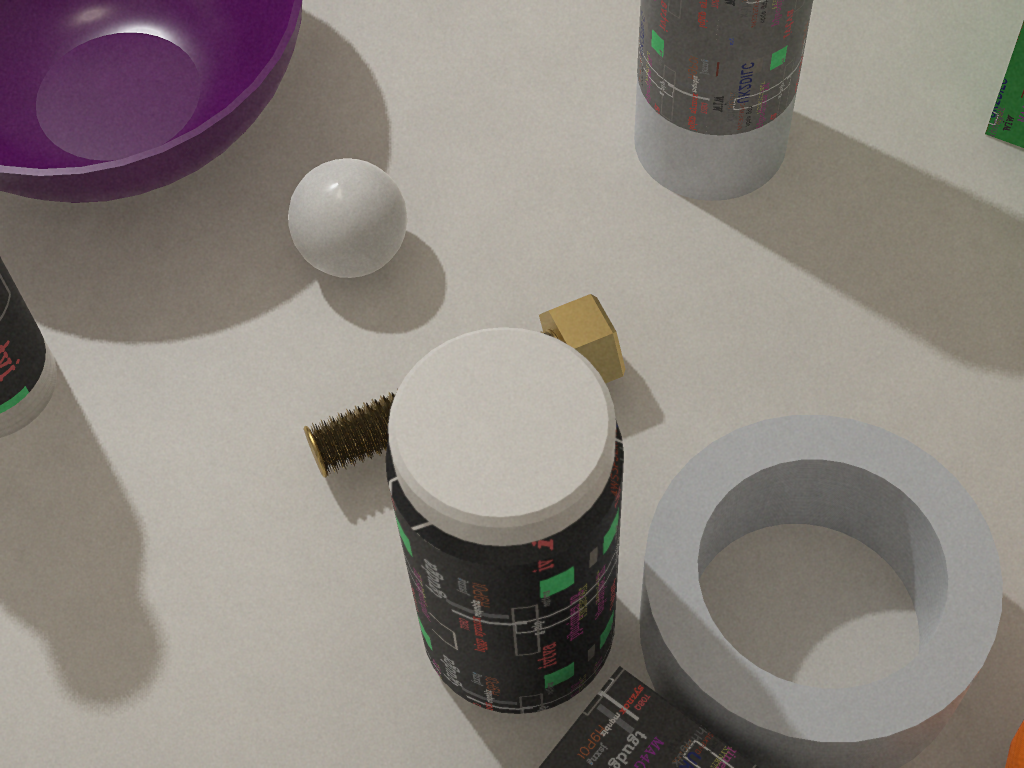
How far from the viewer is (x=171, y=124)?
0.653 meters

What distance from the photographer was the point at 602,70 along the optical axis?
26.16 inches

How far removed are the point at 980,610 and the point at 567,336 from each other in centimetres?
16.5

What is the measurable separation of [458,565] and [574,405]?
52 mm

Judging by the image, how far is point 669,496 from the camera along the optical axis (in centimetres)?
51.5

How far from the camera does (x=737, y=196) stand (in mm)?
630

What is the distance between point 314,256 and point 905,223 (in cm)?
22.4

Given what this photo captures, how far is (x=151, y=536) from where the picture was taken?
0.567 meters

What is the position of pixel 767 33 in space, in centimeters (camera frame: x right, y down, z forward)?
(8.6, -11.8, 55.2)

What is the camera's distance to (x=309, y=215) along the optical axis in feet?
1.924

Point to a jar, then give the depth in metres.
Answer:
(509, 515), 0.408 metres

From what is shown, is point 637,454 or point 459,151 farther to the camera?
point 459,151

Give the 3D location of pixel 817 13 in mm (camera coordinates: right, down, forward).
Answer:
(126, -153, 676)

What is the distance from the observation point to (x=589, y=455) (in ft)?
1.363

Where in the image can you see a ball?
(347,218)

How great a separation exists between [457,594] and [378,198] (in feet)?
0.625

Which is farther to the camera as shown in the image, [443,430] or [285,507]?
[285,507]

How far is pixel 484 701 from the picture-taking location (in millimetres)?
519

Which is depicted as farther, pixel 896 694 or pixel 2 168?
pixel 2 168
